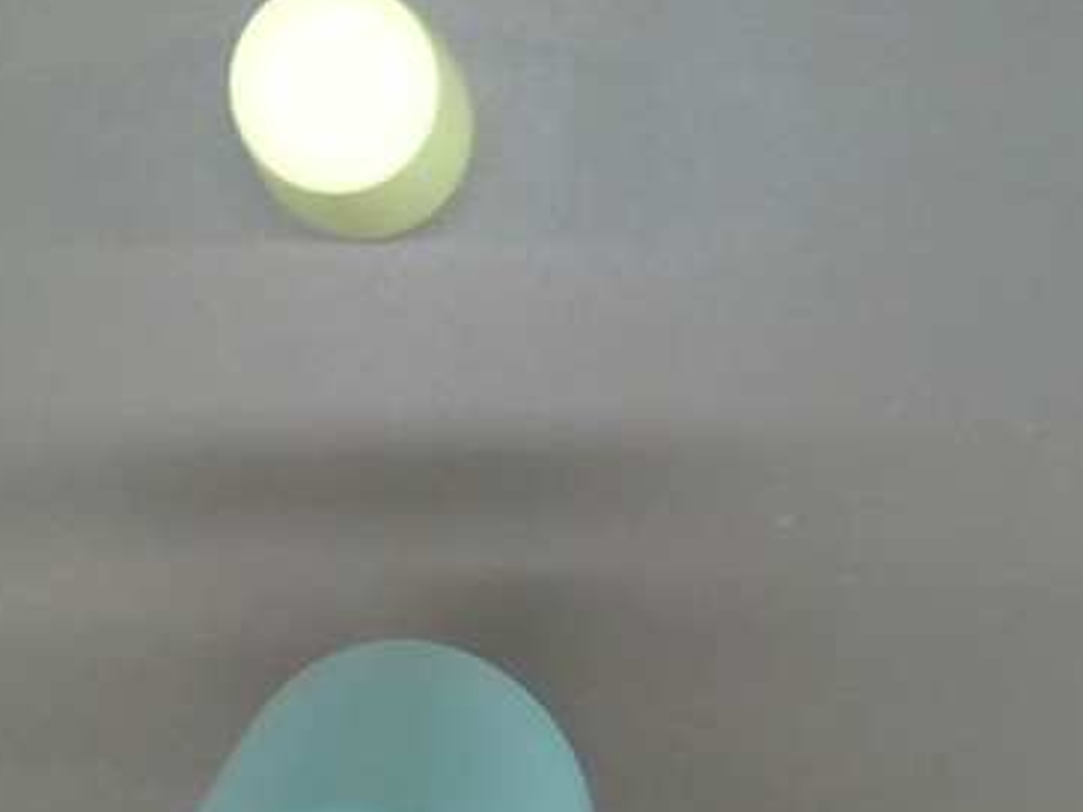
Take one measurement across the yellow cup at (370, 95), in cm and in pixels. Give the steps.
Real size ≈ 6.0 cm
Edge pixels: (253, 166), (444, 51)
Size in pixels = √((444 - 253)² + (166 - 51)²) = 223 px
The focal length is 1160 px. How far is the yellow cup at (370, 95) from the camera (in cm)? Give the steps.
Depth = focal length · real size / size in pixels = 1160 · 6.0 / 223 = 31.2 cm
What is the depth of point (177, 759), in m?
0.437
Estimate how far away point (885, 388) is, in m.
0.401
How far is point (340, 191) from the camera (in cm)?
31.7
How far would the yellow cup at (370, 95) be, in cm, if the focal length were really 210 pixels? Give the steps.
Depth = focal length · real size / size in pixels = 210 · 6.0 / 223 = 5.7 cm
